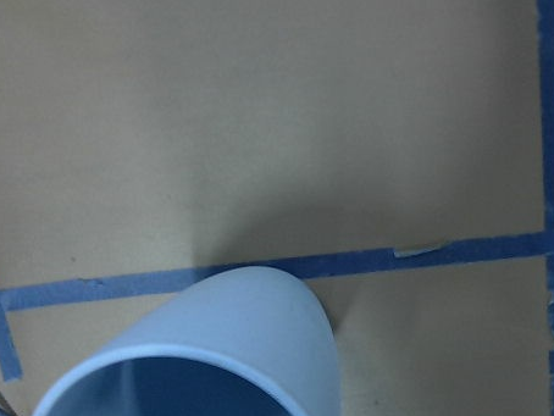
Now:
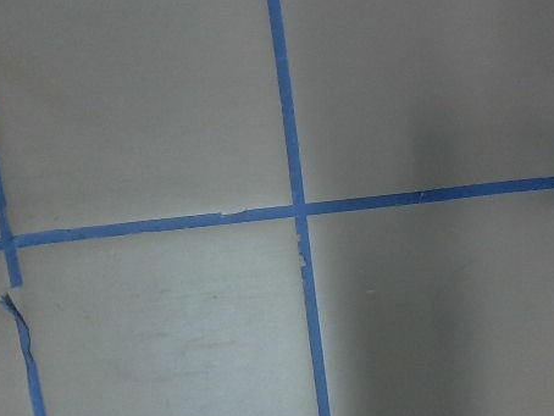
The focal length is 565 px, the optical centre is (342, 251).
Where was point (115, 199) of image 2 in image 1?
[187, 221]
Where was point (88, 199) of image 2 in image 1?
[134, 221]
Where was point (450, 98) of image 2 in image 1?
out of view
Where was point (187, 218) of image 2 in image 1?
[332, 260]
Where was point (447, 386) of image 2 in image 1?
out of view
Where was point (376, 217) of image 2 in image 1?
out of view
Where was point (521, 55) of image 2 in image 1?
out of view
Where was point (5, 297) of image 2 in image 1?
out of view
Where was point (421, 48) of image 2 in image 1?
out of view
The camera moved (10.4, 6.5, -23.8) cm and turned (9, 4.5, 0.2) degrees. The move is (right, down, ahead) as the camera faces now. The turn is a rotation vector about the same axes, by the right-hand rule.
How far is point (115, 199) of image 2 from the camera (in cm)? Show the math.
In image 1: (187, 221)
Lens distortion: small
Corrected for the turn = (187, 221) rotated by (-9, -4.5, -0.2) degrees = (137, 311)
Shift in y = 311 - 199 = 112 px
Pixels from centre = 311 - 251 = 60 px
Depth = (focal length * move down - pixels from centre * move ahead) / shift = (565 * 6.5 - 60 * (-23.8)) / 112 = (3672.5 - (-1428)) / 112 = 5100.5 / 112 = 45.5 cm
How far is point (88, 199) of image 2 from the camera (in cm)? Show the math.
In image 1: (134, 221)
Lens distortion: small
Corrected for the turn = (134, 221) rotated by (-9, -4.5, -0.2) degrees = (81, 311)
Shift in y = 311 - 199 = 112 px
Pixels from centre = 311 - 251 = 60 px
Depth = (focal length * move down - pixels from centre * move ahead) / shift = (565 * 6.5 - 60 * (-23.8)) / 112 = (3672.5 - (-1428)) / 112 = 5100.5 / 112 = 45.5 cm
